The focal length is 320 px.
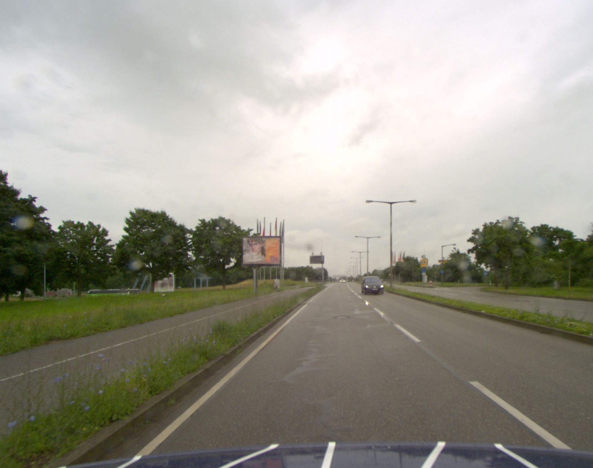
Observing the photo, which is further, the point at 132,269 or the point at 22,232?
the point at 132,269

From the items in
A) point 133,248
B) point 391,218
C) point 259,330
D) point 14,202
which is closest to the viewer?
point 259,330

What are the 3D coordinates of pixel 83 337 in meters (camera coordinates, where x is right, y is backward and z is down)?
(-5.47, -8.79, 2.74)

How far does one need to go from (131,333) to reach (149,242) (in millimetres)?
45713

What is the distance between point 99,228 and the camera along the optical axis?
54991 mm

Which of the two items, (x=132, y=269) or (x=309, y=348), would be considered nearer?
(x=309, y=348)

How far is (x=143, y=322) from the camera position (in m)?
11.4

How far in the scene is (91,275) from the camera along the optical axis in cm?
5241

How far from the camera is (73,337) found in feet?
28.1

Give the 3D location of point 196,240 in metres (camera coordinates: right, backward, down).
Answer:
(-15.89, -55.61, 1.44)

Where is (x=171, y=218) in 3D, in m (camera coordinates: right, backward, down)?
(-19.44, -55.34, -2.12)

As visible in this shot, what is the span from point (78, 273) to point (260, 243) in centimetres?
3756

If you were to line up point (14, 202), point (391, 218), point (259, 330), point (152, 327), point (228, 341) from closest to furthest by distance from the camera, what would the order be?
point (228, 341) < point (259, 330) < point (152, 327) < point (391, 218) < point (14, 202)

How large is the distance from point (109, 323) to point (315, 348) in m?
6.77

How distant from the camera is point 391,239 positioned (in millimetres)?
35706

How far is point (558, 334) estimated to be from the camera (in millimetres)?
7029

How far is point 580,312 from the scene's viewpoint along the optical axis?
503 inches

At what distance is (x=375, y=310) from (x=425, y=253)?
43740mm

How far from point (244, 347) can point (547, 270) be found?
1821 inches

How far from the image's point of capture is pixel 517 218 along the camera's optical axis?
3598cm

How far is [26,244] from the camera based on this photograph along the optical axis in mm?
36108

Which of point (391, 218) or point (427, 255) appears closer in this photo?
point (391, 218)

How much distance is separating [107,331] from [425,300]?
53.0ft
